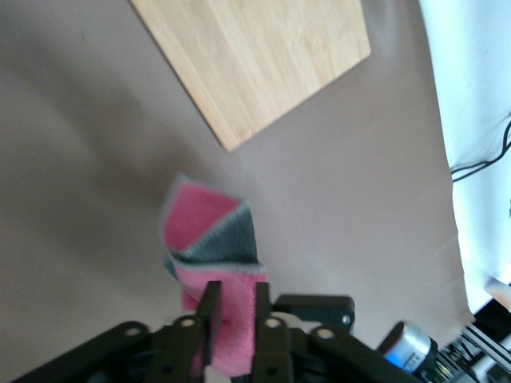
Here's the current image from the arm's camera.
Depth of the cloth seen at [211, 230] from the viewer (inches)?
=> 6.4 inches
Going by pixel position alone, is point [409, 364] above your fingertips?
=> no
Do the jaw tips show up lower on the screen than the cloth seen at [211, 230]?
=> yes
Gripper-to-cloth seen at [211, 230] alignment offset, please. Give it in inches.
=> 0.5 inches to the left / 1.7 inches up
